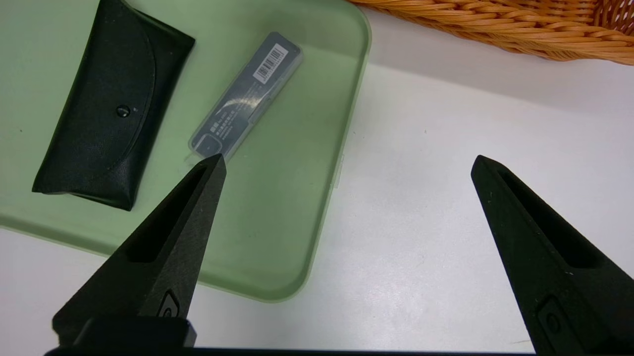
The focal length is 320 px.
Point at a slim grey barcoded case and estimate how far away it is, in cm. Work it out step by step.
Location: (247, 94)
Opposite edges: (229, 87), (263, 113)
Apparent size = √((263 - 229)² + (113 - 87)²) = 43 px
Real size ≈ 3.6 cm
Distance from the camera = focal length × real size / apparent size = 320 × 3.6 / 43 = 26.8 cm
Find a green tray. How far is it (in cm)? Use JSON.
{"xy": [277, 198], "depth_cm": 28.8}
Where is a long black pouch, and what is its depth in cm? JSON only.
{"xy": [109, 104], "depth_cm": 25.7}
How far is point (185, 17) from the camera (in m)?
0.29
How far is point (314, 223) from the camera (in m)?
0.29
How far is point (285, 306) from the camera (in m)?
0.29
